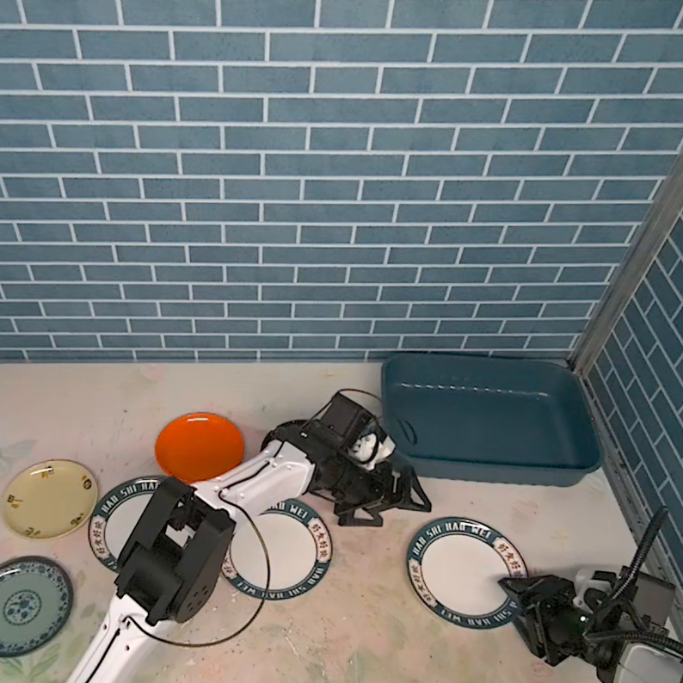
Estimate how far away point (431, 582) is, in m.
0.945
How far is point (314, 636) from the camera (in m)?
0.899
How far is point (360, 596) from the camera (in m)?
0.938
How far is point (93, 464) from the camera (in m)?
1.096
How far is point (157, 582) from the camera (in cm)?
64.3
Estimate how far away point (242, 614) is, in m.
0.923
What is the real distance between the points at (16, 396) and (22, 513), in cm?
28.0
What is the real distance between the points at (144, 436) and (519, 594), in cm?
65.1
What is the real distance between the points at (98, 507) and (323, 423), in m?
0.399
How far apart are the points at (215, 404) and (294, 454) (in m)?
0.412
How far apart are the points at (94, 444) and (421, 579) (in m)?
0.594
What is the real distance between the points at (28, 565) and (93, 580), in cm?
10.2
